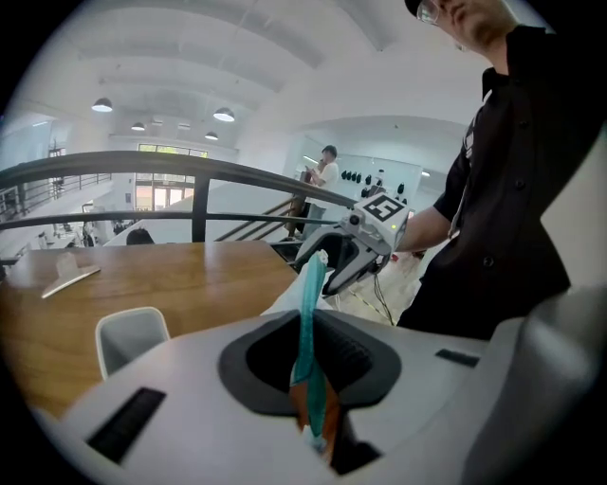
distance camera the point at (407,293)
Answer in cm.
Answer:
Its depth is about 202.8 cm.
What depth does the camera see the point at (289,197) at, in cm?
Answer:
Approximately 255.7 cm.
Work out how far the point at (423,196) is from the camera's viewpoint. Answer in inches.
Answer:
The point at (423,196) sits about 118.1 in away.
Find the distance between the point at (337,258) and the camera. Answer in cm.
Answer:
24.9 cm, roughly.
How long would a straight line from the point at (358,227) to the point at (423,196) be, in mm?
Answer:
Estimated: 4258 mm.
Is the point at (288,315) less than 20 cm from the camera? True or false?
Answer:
True
